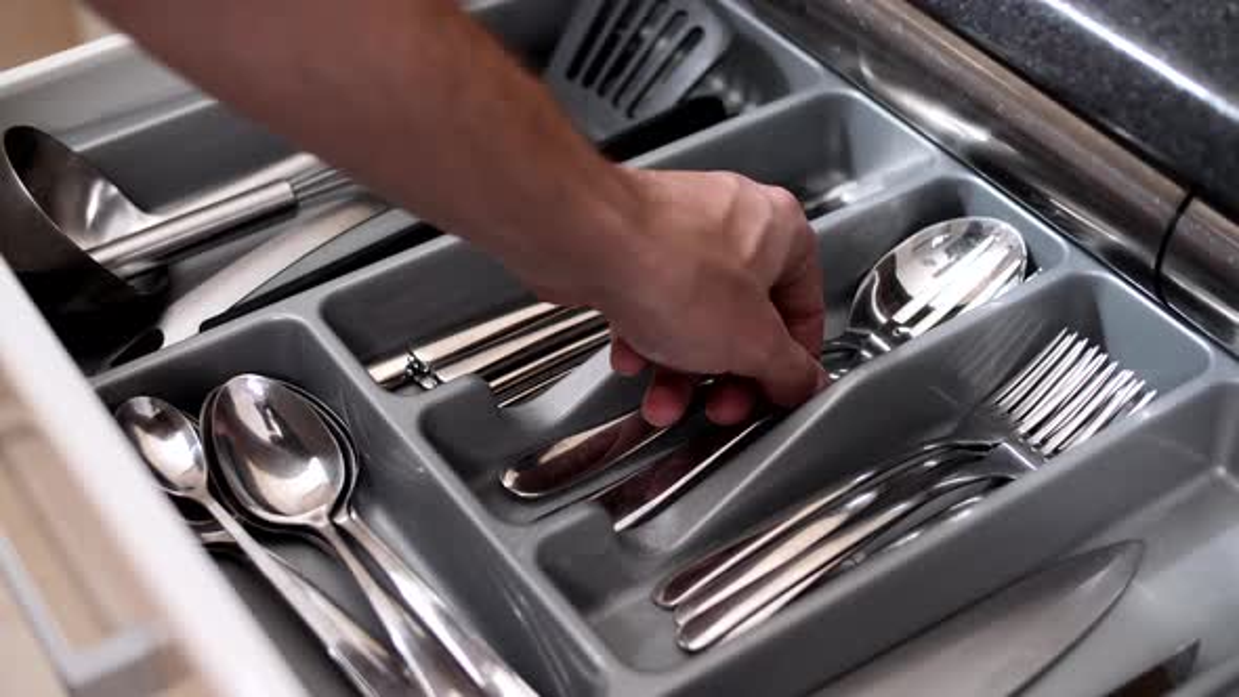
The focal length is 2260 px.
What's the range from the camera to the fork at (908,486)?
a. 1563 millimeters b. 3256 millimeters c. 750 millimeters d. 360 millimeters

c

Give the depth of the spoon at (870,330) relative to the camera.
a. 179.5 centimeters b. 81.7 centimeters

b

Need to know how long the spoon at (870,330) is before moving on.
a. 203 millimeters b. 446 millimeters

a

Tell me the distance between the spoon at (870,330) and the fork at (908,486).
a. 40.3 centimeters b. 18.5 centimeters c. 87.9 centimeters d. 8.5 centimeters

d

